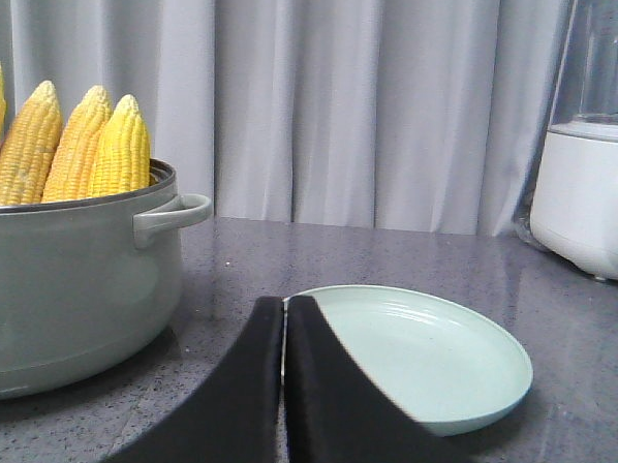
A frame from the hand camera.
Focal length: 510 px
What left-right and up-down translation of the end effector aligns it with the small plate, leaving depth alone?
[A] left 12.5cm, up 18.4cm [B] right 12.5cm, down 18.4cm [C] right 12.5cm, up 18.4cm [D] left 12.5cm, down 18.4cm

B

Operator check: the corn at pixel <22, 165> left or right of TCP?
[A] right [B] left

B

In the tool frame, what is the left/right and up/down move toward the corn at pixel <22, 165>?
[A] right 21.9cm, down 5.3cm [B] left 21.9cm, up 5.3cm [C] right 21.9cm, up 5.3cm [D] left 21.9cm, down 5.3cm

D

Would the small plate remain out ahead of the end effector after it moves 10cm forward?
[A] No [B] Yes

B

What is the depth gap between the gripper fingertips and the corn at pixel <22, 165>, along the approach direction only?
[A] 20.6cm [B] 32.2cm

B

